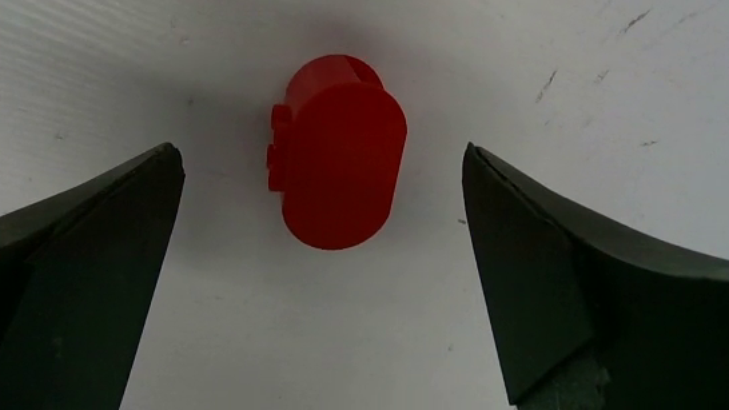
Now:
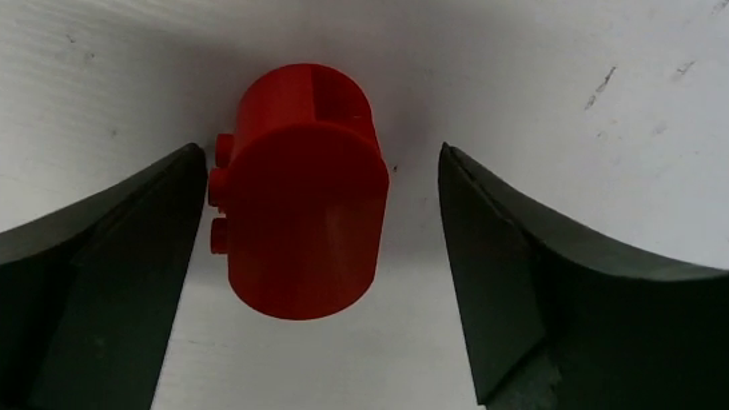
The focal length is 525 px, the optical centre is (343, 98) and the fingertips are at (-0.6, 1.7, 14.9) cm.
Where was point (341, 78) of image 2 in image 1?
[364, 67]
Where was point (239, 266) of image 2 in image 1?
[292, 201]
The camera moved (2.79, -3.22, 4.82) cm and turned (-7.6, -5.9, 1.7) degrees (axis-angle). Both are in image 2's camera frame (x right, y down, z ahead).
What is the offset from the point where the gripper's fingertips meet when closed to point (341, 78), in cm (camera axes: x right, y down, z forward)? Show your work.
In image 1: (364, 67)
Lens distortion: small
With the camera's turn undone = (364, 67) rotated by (7.6, 5.9, -1.7) degrees = (417, -6)
Disparity in y = -6 - 78 = -84 px
Pixels from centre = -6 - 98 = -104 px
Depth = (focal length * move down - pixels from centre * move ahead) / disparity = (525 * (-3.22) - (-104) * 4.82) / (-84) = (-1690.5 - (-501.28)) / (-84) = -1189.22 / (-84) = 14.2 cm
Right of the camera = (x - centre x) * depth / focal length = (341 - 343) * 14.2 / 525 = -0.1 cm
Down from the camera = (y - centre y) * depth / focal length = (78 - 98) * 14.2 / 525 = -0.5 cm
From the fingertips = (right, down, depth) - fingertips = (-0.1, -0.5, 14.2) - (-0.6, 1.7, 14.9) = (0.5, -2.2, -0.7) cm
Between the fingers? no
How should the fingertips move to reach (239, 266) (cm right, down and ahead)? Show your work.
In image 1: (292, 201)
Lens distortion: small
With the camera's turn undone = (292, 201) rotated by (7.6, 5.9, -1.7) degrees = (349, 130)
Disparity in y = 130 - 266 = -136 px
Pixels from centre = 130 - 98 = 32 px
Depth = (focal length * move down - pixels from centre * move ahead) / disparity = (525 * (-3.22) - 32 * 4.82) / (-136) = (-1690.5 - 154.24) / (-136) = -1844.74 / (-136) = 13.6 cm
Right of the camera = (x - centre x) * depth / focal length = (239 - 343) * 13.6 / 525 = -2.7 cm
Down from the camera = (y - centre y) * depth / focal length = (266 - 98) * 13.6 / 525 = 4.4 cm
From the fingertips = (right, down, depth) - fingertips = (-2.7, 4.4, 13.6) - (-0.6, 1.7, 14.9) = (-2.1, 2.7, -1.3) cm
Between the fingers? maybe
